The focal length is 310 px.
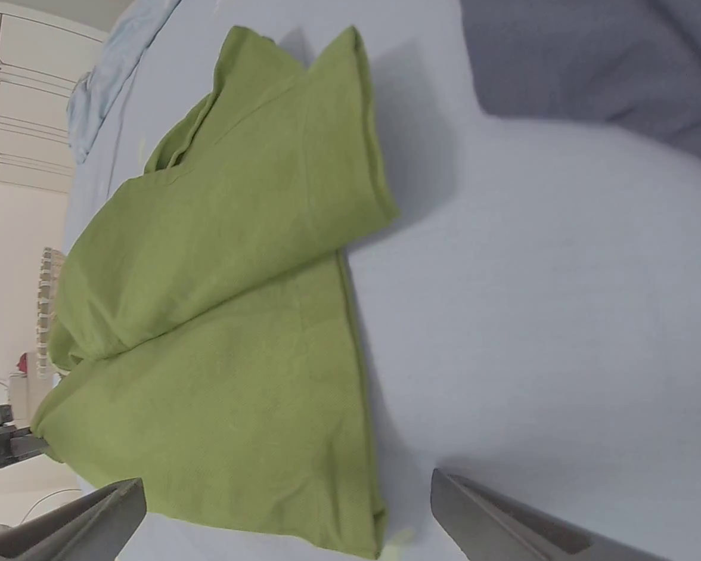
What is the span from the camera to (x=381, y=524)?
0.087 metres

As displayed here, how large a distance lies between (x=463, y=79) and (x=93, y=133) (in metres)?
0.950

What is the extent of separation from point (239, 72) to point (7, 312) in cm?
359.8

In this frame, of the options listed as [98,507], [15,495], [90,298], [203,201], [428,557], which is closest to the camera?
[98,507]

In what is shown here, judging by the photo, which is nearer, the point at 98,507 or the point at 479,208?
the point at 98,507

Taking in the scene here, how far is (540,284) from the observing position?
0.265ft

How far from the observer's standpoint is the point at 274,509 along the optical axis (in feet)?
0.343

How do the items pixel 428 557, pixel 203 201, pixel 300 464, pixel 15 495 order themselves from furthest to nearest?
pixel 15 495 → pixel 203 201 → pixel 300 464 → pixel 428 557

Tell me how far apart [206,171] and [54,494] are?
397.6 cm

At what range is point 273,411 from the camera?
116 mm

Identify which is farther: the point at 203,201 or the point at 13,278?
the point at 13,278

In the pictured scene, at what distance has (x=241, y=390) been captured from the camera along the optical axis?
0.127 meters

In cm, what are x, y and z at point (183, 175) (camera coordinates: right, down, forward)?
(-9.8, -6.8, 16.8)

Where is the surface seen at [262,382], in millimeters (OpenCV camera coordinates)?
(-37, 43, 122)

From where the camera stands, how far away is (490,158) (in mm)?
94

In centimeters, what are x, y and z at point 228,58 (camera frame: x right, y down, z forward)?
(-7.0, -14.7, 17.0)

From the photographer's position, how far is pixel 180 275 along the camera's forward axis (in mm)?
142

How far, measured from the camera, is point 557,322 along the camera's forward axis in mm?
76

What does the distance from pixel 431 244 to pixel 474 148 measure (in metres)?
0.034

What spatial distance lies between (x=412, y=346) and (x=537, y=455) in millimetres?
48

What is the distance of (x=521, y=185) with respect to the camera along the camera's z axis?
8.8 cm

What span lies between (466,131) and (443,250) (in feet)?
0.134

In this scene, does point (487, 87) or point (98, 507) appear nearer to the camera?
point (98, 507)
